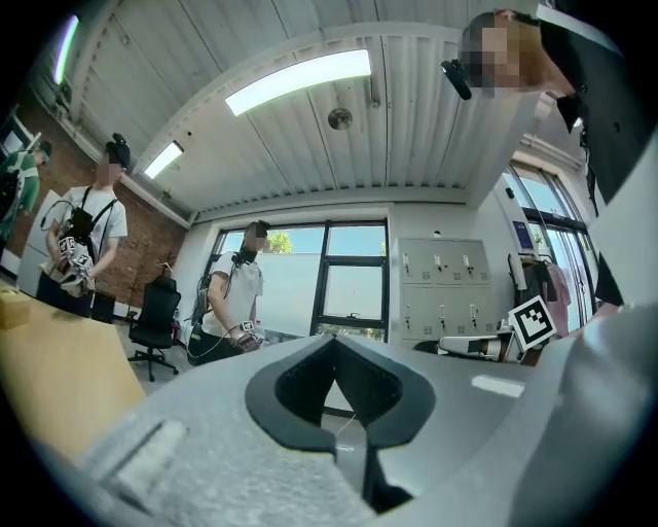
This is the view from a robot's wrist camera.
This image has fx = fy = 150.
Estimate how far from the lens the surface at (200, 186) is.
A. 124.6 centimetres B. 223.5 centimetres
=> B
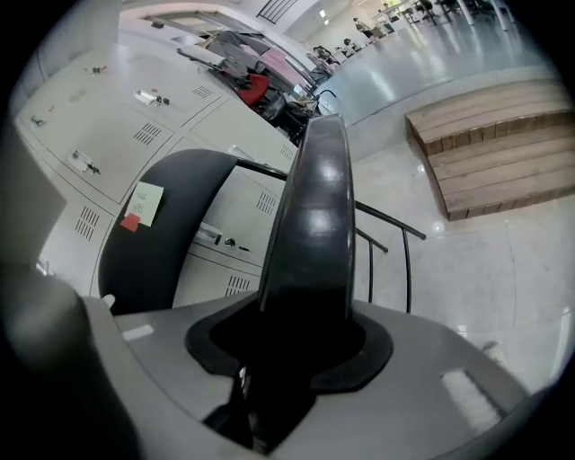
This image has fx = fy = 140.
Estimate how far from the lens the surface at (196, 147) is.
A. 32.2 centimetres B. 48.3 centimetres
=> A
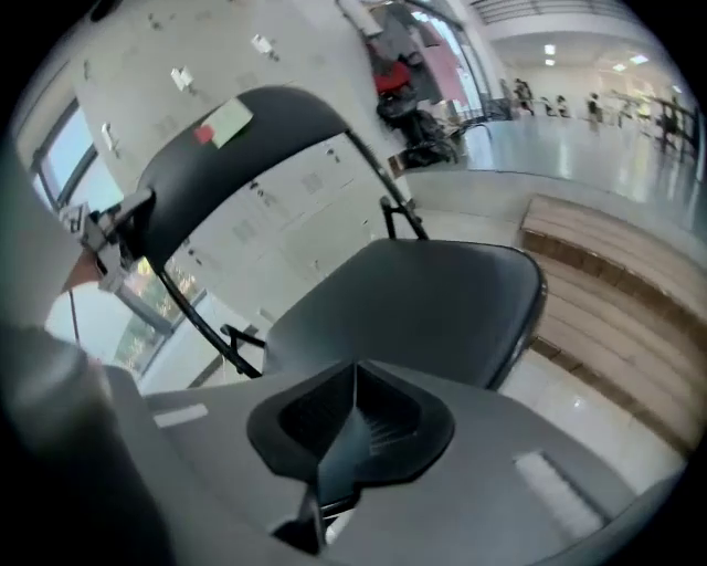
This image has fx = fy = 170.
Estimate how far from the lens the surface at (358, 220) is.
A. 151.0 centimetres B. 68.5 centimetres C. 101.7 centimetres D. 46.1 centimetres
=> B
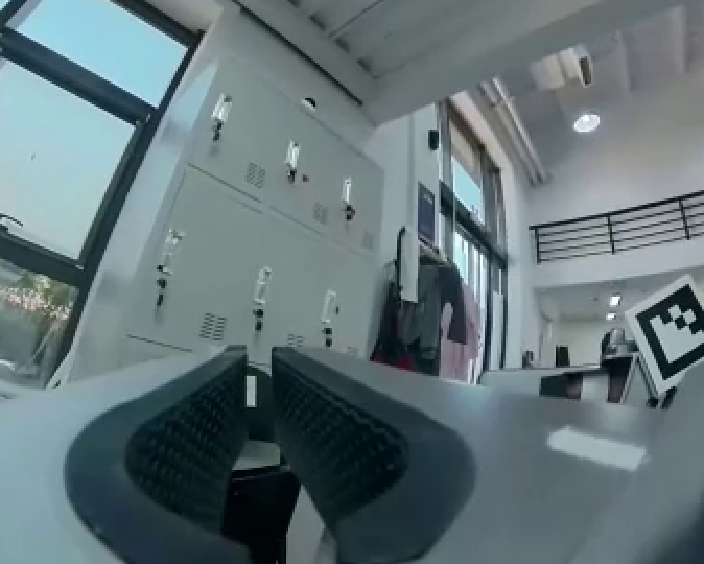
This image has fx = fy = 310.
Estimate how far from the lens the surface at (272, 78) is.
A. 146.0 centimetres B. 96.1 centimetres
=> A
